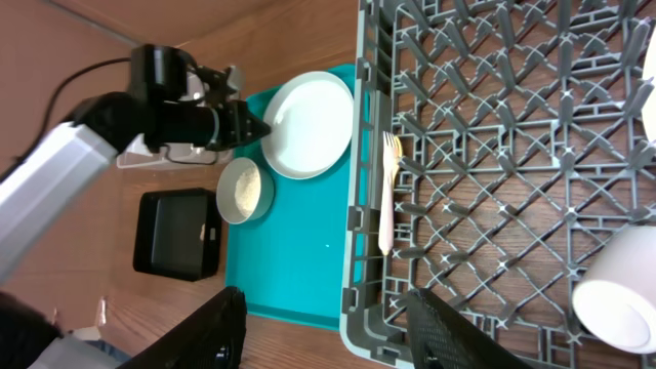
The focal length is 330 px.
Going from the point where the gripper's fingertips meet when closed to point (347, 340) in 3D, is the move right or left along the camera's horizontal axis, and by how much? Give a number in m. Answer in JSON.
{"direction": "right", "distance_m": 0.026}

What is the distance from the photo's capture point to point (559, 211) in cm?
35.3

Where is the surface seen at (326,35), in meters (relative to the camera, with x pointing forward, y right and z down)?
(0.599, 0.002, -0.266)

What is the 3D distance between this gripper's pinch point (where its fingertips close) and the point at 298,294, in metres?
0.47

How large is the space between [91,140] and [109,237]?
0.71 m

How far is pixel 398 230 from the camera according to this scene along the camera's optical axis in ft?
1.44

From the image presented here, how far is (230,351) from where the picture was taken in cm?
8.4

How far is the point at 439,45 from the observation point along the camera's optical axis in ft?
1.48

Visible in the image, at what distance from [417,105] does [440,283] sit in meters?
0.24

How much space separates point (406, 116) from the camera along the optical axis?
424 millimetres

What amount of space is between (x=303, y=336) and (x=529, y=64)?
1.600 feet

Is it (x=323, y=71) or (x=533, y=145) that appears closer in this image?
(x=533, y=145)

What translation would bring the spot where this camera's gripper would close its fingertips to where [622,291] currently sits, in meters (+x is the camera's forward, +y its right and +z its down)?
(0.138, 0.210, 0.042)

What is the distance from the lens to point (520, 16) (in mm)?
403

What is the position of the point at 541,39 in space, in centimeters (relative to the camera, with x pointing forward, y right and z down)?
(38.7, 25.5, -16.8)

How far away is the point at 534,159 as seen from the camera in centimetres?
37.4

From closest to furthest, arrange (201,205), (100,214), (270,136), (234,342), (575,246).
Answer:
(234,342) → (575,246) → (270,136) → (201,205) → (100,214)

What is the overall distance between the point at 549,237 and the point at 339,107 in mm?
343

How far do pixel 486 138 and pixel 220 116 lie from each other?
36.8cm

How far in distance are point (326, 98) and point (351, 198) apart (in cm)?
23.5

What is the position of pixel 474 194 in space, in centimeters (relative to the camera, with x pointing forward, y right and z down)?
(40.7, 18.3, 1.4)

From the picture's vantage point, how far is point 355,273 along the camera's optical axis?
406mm

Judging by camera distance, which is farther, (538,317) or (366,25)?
(366,25)

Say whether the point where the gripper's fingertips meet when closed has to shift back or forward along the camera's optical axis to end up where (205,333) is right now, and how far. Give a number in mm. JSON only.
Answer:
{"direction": "back", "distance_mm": 27}

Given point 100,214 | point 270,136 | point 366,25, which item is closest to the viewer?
point 366,25

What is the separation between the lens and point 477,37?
16.70 inches

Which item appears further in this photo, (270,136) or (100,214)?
(100,214)
